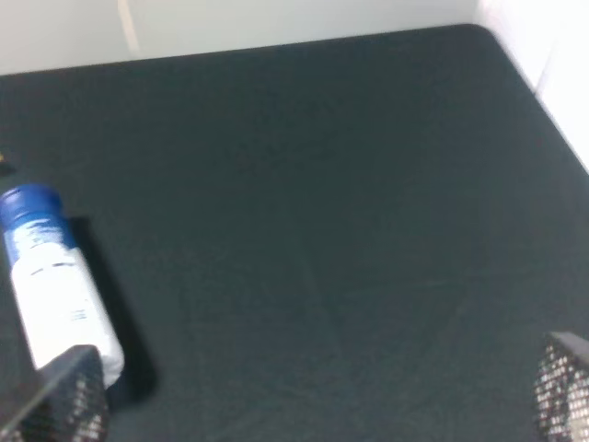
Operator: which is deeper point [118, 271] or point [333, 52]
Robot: It's point [333, 52].
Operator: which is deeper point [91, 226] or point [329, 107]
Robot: It's point [329, 107].
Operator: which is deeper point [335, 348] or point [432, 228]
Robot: It's point [432, 228].
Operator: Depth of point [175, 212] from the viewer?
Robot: Around 49.5 centimeters.
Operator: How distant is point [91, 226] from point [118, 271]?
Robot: Best guess: 5.8 centimeters.
